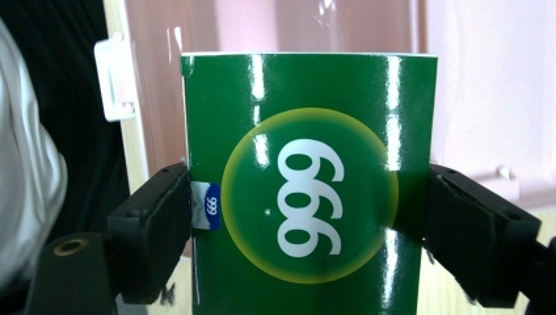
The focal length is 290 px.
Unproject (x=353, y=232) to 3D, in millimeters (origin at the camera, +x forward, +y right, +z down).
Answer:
(86, 23, 23)

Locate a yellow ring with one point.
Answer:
(310, 112)

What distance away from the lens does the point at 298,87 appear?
79mm

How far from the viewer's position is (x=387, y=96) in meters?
0.079

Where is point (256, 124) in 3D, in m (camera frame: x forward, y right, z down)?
(0.081, -0.006, -0.009)

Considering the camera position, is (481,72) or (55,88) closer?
(481,72)

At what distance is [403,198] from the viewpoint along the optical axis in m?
0.085

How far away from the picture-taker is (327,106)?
80 millimetres

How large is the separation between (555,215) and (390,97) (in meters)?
0.298

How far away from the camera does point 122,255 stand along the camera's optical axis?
64 millimetres

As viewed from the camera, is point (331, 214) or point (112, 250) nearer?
point (112, 250)

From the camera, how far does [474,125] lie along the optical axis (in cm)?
24.3

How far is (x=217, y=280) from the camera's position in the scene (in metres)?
0.091

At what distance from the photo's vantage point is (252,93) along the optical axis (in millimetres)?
80

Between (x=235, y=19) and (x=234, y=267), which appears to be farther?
(x=235, y=19)

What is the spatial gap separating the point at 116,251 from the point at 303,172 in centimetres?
5.1

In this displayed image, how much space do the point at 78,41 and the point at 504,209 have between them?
16.87 inches
